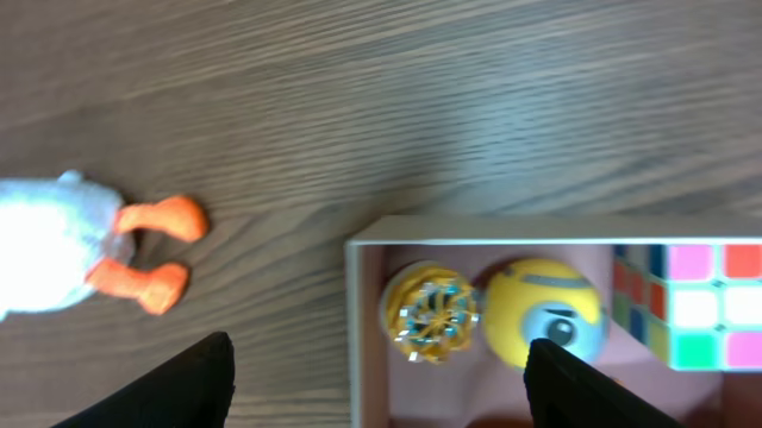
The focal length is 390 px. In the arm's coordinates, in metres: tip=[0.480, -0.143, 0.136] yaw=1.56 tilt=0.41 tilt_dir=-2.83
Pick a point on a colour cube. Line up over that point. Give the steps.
Colour cube: at (686, 307)
Spot straight below the gripper: (410, 262)
Error right in the image: about 0.118 m
Error up in the image: about -0.009 m
Image right, in the arm's axes = (cos(yaw), sin(yaw)) = (cos(1.56), sin(1.56)) = (0.011, 1.000)
Image up, in the arm's axes = (-sin(yaw), cos(yaw)) = (-1.000, 0.011)
Move = error right * image right + error up * image up = 0.118 * (0.011, 1.000) + (-0.009) * (-1.000, 0.011) = (0.010, 0.118) m
Target = tip + move = (0.480, -0.143) + (0.010, 0.118) = (0.490, -0.025) m
Length of the move = sqrt(0.010^2 + 0.118^2) = 0.118 m
Lined up before the move (within 0.02 m)? 0.118 >= 0.02, so no
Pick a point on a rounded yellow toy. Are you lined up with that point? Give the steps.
Rounded yellow toy: at (543, 299)
Spot straight below the gripper: (410, 262)
Error right in the image: about 0.063 m
Error up in the image: about -0.010 m
Image right, in the arm's axes = (cos(yaw), sin(yaw)) = (cos(1.56), sin(1.56)) = (0.011, 1.000)
Image up, in the arm's axes = (-sin(yaw), cos(yaw)) = (-1.000, 0.011)
Move = error right * image right + error up * image up = 0.063 * (0.011, 1.000) + (-0.010) * (-1.000, 0.011) = (0.011, 0.063) m
Target = tip + move = (0.480, -0.143) + (0.011, 0.063) = (0.491, -0.080) m
Length of the move = sqrt(0.011^2 + 0.063^2) = 0.064 m
Lined up (within 0.02 m)? 0.064 >= 0.02, so no
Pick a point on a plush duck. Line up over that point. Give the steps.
Plush duck: at (69, 221)
Spot straight below the gripper: (410, 262)
Error right in the image: about -0.182 m
Error up in the image: about 0.021 m
Image right, in the arm's axes = (cos(yaw), sin(yaw)) = (cos(1.56), sin(1.56)) = (0.011, 1.000)
Image up, in the arm's axes = (-sin(yaw), cos(yaw)) = (-1.000, 0.011)
Move = error right * image right + error up * image up = -0.182 * (0.011, 1.000) + 0.021 * (-1.000, 0.011) = (-0.023, -0.182) m
Target = tip + move = (0.480, -0.143) + (-0.023, -0.182) = (0.457, -0.325) m
Length of the move = sqrt((-0.023)^2 + (-0.182)^2) = 0.183 m
Lined up before the move (within 0.02 m)? 0.183 >= 0.02, so no
